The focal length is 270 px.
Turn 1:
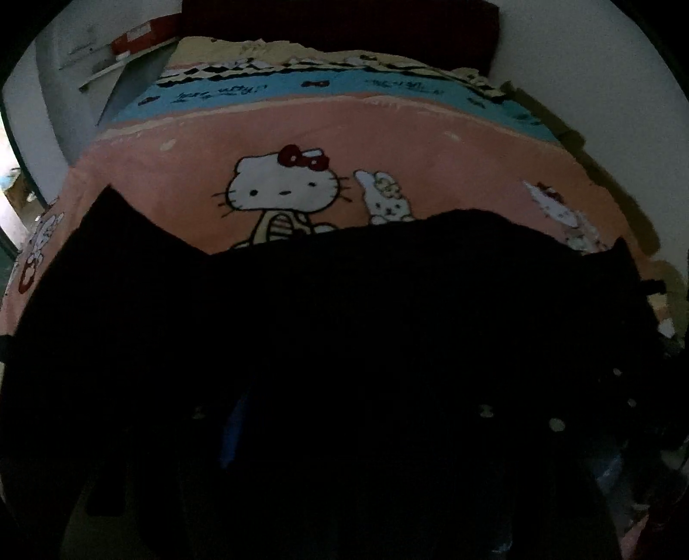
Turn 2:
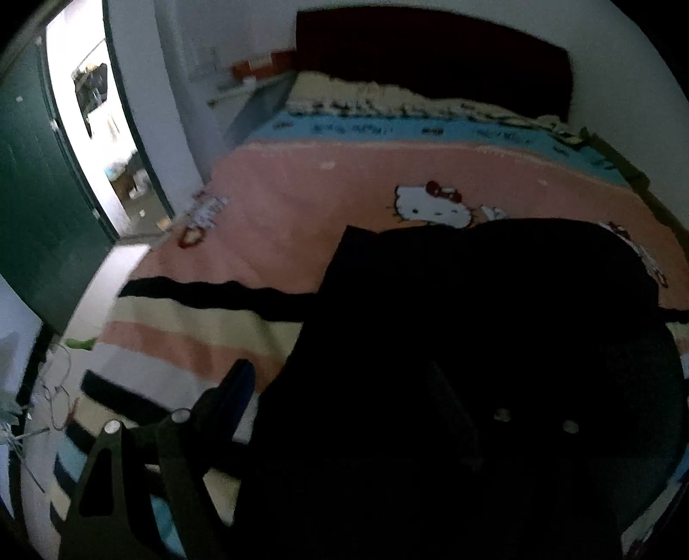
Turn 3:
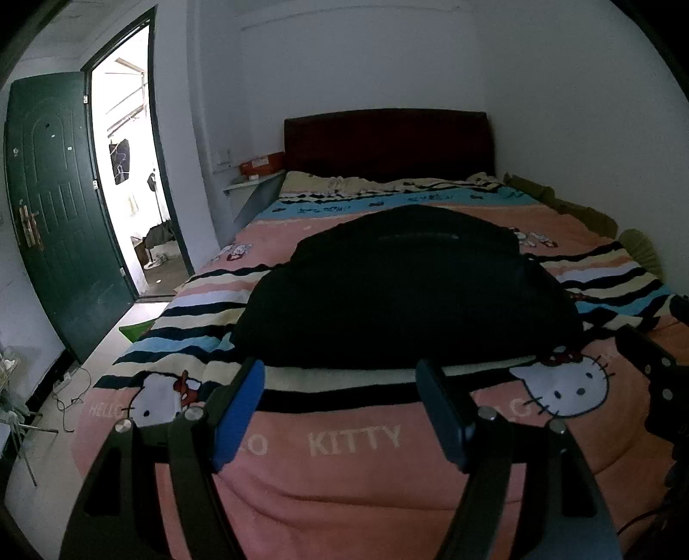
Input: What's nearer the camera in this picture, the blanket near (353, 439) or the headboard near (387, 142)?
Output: blanket
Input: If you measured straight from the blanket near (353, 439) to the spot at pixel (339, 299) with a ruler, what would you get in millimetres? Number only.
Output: 168
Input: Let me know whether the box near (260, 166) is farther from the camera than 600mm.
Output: yes
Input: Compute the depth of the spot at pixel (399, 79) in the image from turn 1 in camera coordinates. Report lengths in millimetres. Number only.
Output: 617
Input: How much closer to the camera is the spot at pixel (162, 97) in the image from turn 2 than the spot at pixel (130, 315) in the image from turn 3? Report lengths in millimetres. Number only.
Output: 919
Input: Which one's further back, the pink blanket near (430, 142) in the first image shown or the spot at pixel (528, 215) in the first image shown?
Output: pink blanket near (430, 142) in the first image shown
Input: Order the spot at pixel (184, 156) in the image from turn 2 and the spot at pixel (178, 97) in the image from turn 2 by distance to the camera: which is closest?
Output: spot at pixel (178, 97) in the image from turn 2
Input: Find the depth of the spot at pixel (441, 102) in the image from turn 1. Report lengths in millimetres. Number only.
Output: 574
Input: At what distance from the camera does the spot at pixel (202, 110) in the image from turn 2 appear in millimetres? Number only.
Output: 801
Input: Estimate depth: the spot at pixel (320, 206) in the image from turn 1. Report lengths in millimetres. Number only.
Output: 284
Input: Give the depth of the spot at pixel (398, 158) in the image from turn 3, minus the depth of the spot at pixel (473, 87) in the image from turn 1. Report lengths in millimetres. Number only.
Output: 857
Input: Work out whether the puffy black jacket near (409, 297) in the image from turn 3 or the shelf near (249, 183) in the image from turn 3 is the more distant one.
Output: shelf
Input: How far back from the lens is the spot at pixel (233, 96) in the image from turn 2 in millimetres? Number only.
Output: 815
